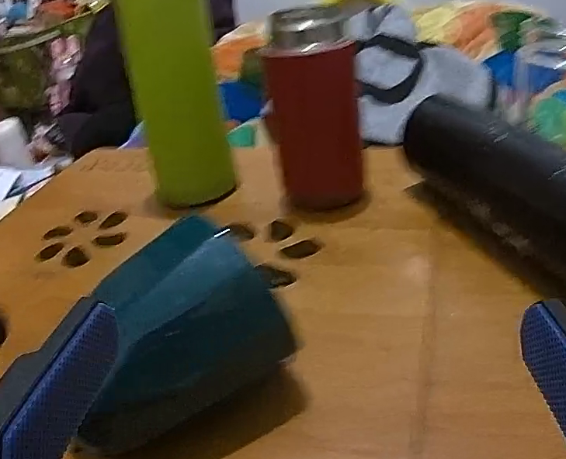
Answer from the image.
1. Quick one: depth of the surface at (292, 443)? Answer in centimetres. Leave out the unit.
17.6
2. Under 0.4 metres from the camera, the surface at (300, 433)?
Yes.
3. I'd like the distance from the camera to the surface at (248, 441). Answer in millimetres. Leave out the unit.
180
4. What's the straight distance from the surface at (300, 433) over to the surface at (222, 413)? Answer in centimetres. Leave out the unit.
3.5
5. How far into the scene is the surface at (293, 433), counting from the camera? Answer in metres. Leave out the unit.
0.181
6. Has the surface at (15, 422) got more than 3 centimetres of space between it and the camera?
Yes.
